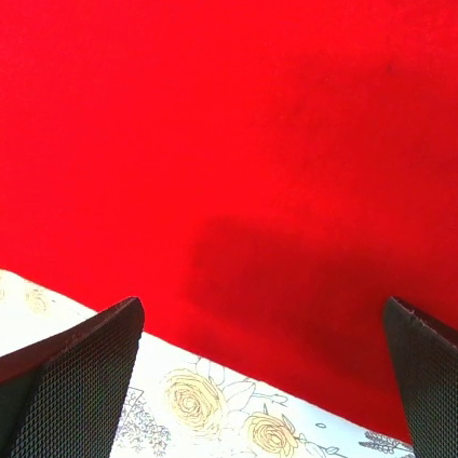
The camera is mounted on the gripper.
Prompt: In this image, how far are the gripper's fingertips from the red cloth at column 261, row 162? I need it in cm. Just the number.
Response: 5.3

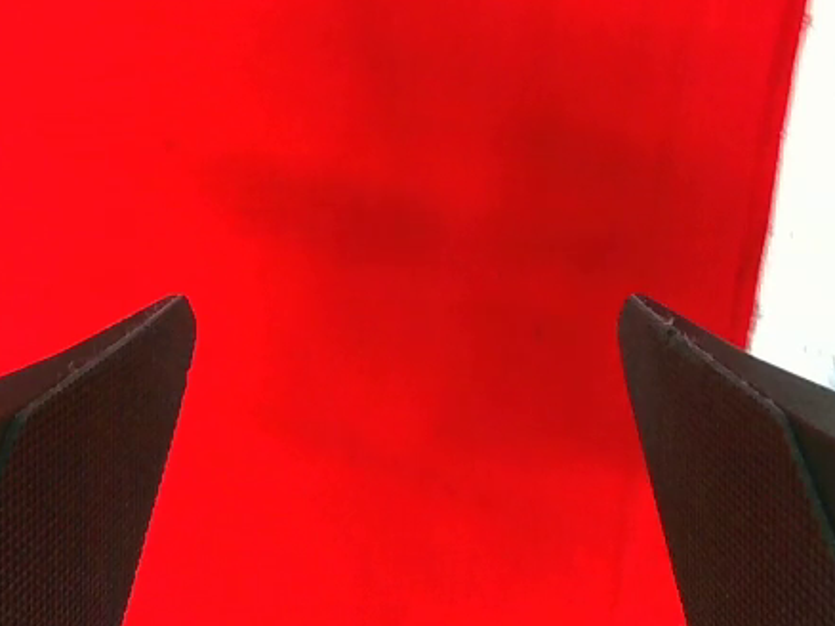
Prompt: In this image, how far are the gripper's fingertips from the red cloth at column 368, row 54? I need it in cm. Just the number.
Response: 9.0

